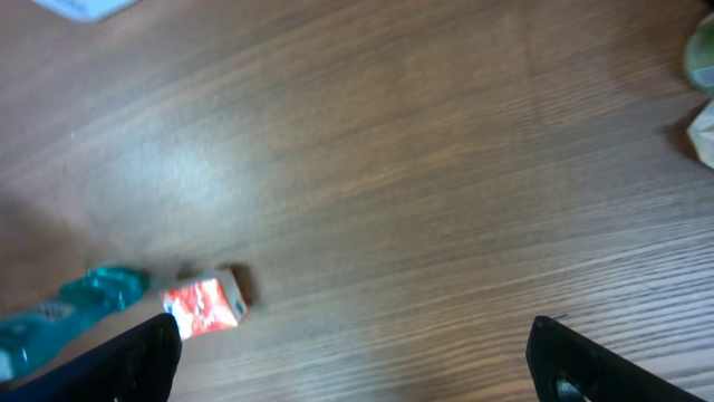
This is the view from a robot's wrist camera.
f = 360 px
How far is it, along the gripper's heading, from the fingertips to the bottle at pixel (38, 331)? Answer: 0.149 m
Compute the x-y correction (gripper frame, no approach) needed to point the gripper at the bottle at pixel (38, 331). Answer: left: 0.259 m, then down: 0.148 m
